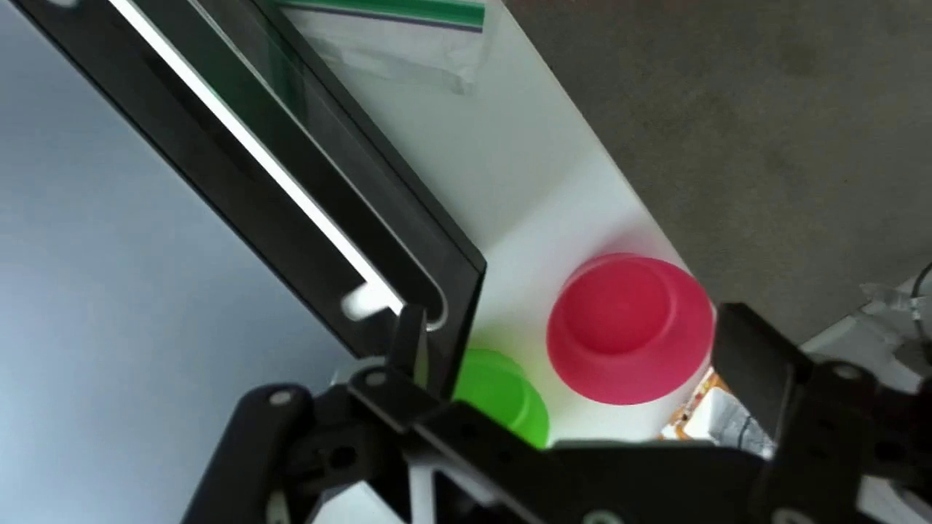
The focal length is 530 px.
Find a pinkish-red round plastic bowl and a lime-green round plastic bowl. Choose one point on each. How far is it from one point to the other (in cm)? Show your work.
Pinkish-red round plastic bowl: pixel (626, 327), depth ≈ 43.0 cm
Lime-green round plastic bowl: pixel (510, 393), depth ≈ 46.1 cm
Difference in the image plane ≈ 10.9 cm
Depth difference = 46.1 - 43.0 = 3.1 cm
Total distance = sqrt(difference in the image plane^2 + depth difference^2) = sqrt(10.9^2 + 3.1^2) = 11.3 cm
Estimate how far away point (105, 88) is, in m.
0.18
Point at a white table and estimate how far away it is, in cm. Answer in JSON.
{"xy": [525, 175], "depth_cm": 39.3}
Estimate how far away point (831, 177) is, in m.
1.09
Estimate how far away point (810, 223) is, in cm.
112.4
